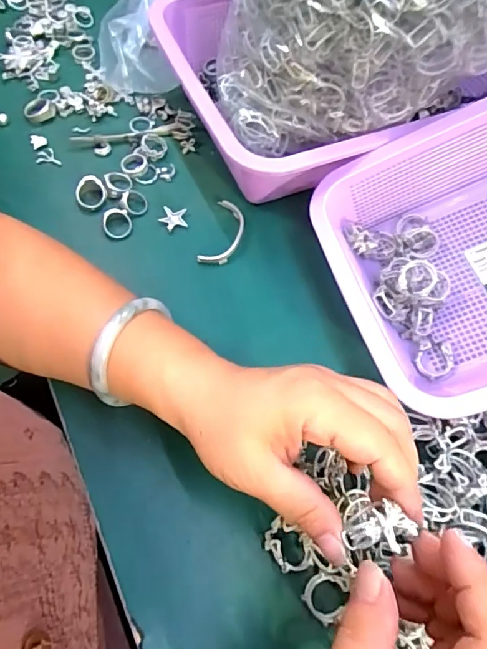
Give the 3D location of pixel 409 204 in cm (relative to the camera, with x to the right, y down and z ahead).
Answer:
(13.3, -9.9, 38.8)

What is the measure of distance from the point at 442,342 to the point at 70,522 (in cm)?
27.6

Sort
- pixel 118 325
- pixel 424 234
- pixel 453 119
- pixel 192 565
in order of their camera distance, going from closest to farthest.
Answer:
pixel 118 325 < pixel 192 565 < pixel 453 119 < pixel 424 234

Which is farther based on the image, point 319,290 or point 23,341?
point 319,290

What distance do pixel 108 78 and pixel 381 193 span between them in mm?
286

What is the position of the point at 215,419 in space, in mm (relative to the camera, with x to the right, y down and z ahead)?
(-14, 45, 231)

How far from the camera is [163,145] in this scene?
41.6 centimetres

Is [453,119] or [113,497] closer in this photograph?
[113,497]

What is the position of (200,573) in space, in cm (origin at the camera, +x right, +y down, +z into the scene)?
(-2.7, 14.6, 28.9)

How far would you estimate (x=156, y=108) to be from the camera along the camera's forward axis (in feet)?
1.429

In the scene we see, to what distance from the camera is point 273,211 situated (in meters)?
0.412

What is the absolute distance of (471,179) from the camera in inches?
15.03

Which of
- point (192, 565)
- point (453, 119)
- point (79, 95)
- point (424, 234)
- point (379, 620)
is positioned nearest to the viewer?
point (379, 620)

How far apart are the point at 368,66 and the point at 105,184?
0.720 ft

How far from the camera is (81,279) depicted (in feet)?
0.923

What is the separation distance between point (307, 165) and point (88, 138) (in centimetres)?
20.8

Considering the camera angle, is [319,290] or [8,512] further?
[319,290]

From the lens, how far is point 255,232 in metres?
0.398

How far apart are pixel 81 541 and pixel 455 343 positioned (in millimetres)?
283

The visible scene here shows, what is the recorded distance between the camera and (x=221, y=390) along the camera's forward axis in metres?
0.233

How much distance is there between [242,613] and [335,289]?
0.232 meters

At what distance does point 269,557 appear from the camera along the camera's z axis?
29.5cm

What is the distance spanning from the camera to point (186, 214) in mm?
392
